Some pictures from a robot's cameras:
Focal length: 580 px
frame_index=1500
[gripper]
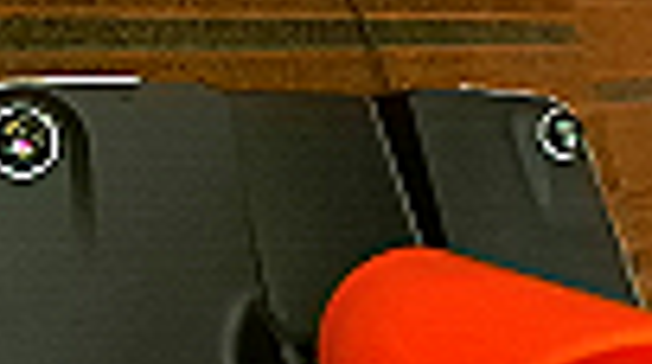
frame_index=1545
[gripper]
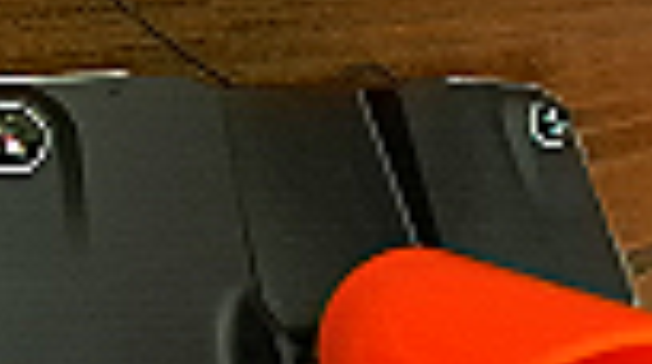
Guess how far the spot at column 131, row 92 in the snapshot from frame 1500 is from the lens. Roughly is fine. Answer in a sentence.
Judging by eye, the spot at column 131, row 92 in the snapshot from frame 1500 is 0.46 m from the camera.
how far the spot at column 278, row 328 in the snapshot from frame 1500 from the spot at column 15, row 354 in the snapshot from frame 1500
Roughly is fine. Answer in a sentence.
The spot at column 15, row 354 in the snapshot from frame 1500 lies at a distance from the spot at column 278, row 328 in the snapshot from frame 1500 of about 0.19 m.
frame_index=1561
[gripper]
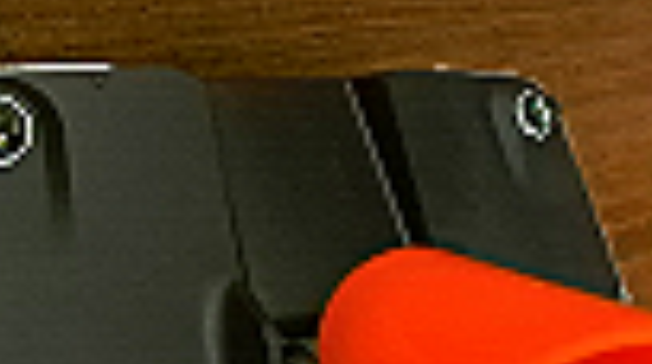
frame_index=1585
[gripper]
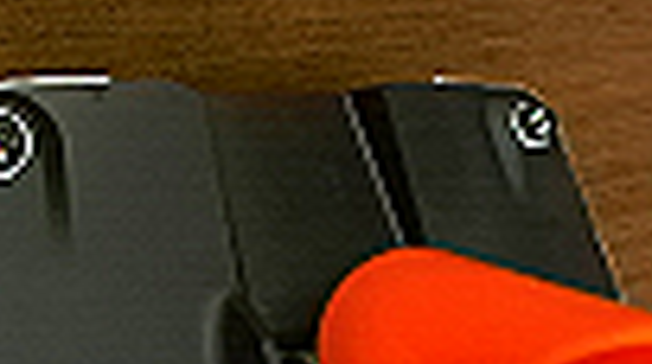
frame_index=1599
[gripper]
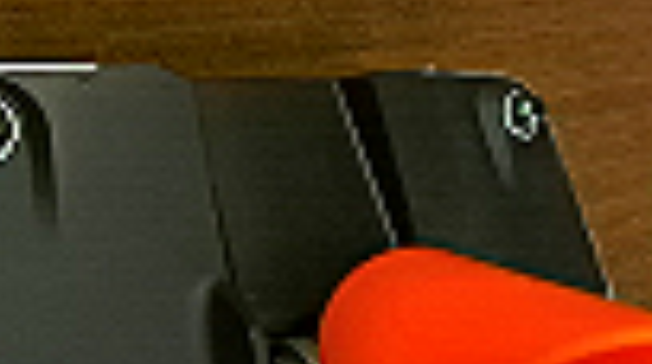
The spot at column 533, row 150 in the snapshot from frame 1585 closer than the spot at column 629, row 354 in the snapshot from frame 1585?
nope
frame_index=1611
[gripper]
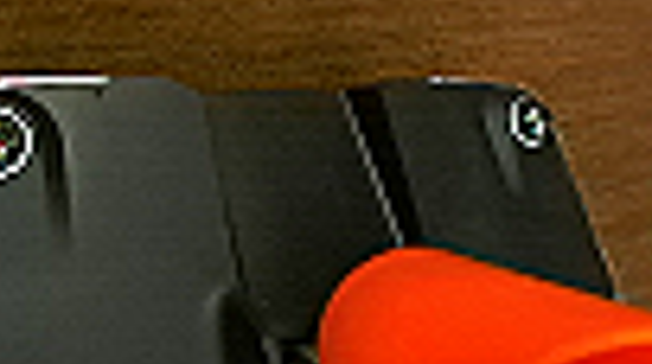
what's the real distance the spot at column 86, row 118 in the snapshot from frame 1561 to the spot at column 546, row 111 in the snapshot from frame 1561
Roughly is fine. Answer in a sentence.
The Euclidean distance from the spot at column 86, row 118 in the snapshot from frame 1561 to the spot at column 546, row 111 in the snapshot from frame 1561 measures 0.50 m.
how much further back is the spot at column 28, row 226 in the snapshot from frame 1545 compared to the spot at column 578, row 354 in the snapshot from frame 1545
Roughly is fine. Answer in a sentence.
The difference in camera distance, the spot at column 28, row 226 in the snapshot from frame 1545 minus the spot at column 578, row 354 in the snapshot from frame 1545, is 0.25 m.
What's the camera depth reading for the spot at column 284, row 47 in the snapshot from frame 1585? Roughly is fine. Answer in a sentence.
The camera is separated from the spot at column 284, row 47 in the snapshot from frame 1585 by 0.69 m.
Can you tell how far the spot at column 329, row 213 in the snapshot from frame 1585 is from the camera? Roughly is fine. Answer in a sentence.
In camera coordinates, the spot at column 329, row 213 in the snapshot from frame 1585 has a depth of 0.57 m.
